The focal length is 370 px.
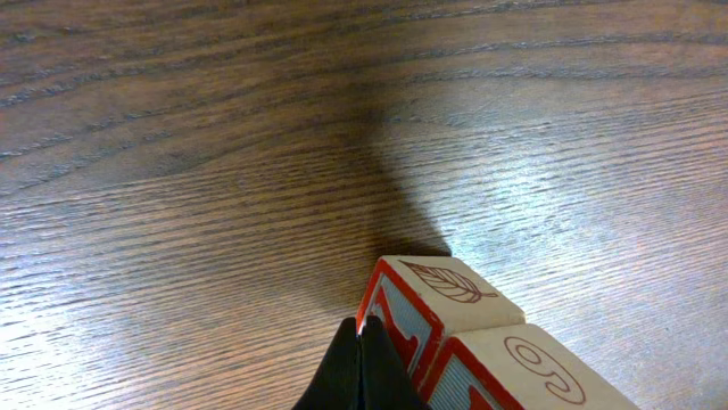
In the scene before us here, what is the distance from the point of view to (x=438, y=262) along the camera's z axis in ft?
0.37

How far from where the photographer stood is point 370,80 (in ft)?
0.29

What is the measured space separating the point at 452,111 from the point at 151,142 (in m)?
0.07

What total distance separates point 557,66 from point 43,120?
0.12 metres

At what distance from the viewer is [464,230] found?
11.6 cm

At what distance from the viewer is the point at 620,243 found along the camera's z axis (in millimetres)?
140

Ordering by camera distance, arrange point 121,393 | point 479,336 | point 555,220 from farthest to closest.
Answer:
point 555,220 → point 121,393 → point 479,336

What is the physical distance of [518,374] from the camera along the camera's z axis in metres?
0.07

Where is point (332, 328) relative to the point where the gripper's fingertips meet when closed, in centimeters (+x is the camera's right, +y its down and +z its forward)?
(-0.9, 0.4, 2.0)

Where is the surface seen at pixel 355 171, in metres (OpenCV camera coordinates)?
(-0.003, -0.009, 0.098)

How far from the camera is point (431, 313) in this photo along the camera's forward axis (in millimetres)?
84

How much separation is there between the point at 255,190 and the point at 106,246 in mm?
37

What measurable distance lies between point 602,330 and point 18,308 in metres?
0.20

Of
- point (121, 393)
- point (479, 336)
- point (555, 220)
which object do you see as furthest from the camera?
point (555, 220)

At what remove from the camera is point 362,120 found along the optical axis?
0.305 feet

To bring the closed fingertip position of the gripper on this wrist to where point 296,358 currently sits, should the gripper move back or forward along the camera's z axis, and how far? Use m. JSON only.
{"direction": "forward", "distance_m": 0.020}

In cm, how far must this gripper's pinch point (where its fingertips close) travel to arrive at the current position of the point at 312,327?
2.3

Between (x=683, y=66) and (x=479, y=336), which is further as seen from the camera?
(x=683, y=66)

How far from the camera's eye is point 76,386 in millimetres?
97

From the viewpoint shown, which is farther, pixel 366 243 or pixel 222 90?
pixel 366 243

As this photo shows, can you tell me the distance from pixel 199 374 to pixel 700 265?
0.20 m

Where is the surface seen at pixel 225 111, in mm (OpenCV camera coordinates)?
(-31, -21, 83)

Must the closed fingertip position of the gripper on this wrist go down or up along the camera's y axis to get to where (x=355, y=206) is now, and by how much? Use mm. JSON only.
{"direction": "up", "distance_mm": 34}

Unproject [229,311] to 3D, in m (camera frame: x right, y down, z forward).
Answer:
(-0.038, 0.029, 0.102)

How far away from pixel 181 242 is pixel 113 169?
0.88 inches

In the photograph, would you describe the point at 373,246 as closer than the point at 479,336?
No

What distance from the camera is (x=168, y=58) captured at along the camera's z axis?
0.08m
